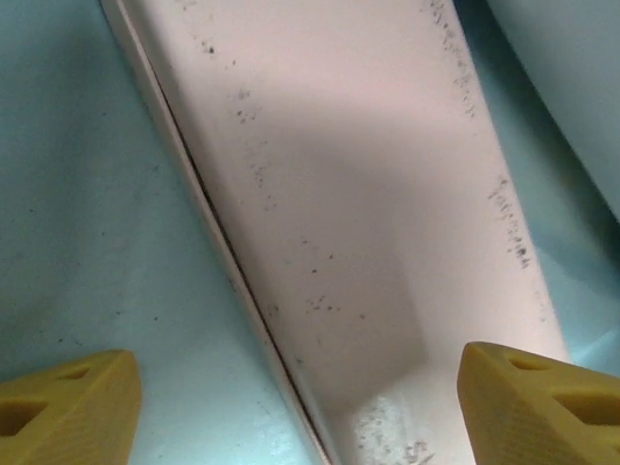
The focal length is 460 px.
1. how far up or down should you move the gripper, in its own frame, to line up on the pale pink flat case located at (331,157), in m?
up 0.041 m
2. distance left right from fingers to the pale pink flat case located at (331,157), in m?
right 0.007 m
3. How far forward must the end effector still travel before its fingertips come level with the pale pink flat case located at (331,157), in m?
0.013 m
